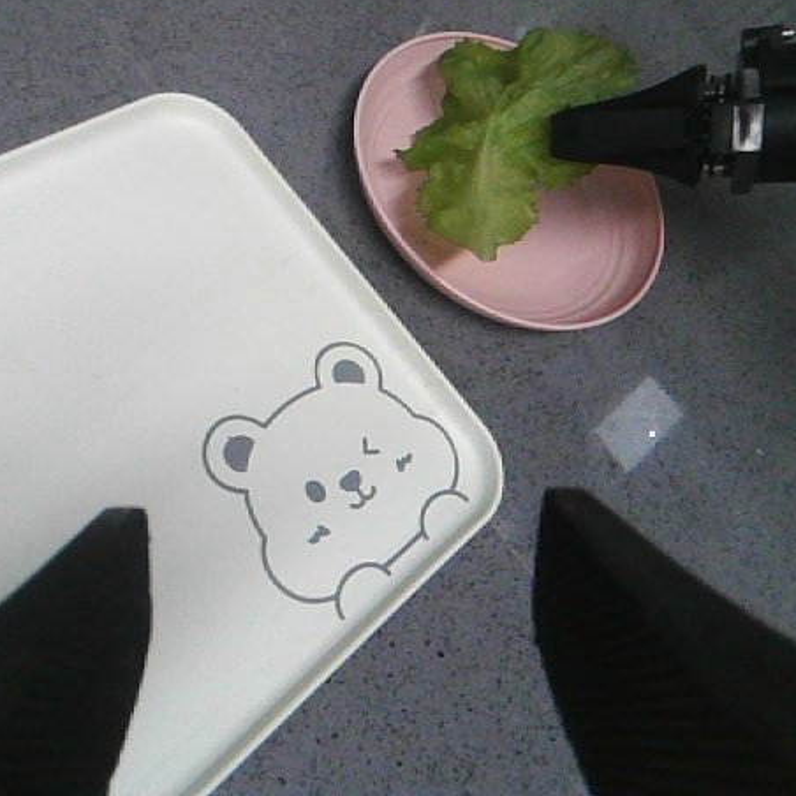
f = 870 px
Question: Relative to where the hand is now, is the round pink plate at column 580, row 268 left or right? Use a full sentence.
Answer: Measured against the claw, the round pink plate at column 580, row 268 lies right.

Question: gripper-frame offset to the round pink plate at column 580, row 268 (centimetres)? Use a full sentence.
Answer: The fingertips will meet the round pink plate at column 580, row 268 after a gripper-frame move of 14.6 cm right, 7.8 cm down and 38.3 cm forward.

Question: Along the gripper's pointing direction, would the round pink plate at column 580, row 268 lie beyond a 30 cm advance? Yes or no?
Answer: yes

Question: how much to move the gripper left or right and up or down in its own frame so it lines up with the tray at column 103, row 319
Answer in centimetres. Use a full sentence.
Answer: The in-plane displacement from the gripper axis to the tray at column 103, row 319 amounts to 10.1 cm left and 6.4 cm down.

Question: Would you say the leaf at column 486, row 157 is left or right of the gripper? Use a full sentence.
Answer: To reach the leaf at column 486, row 157, the hand has to go right.

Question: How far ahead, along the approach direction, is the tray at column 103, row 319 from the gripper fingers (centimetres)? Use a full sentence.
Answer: Only counting the approach direction, the tray at column 103, row 319 is forward of the fingertip plane by 26.6 cm.

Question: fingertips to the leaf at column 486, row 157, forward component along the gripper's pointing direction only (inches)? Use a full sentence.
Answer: The gripper's remaining advance to be level with the leaf at column 486, row 157 is 14.1 in.

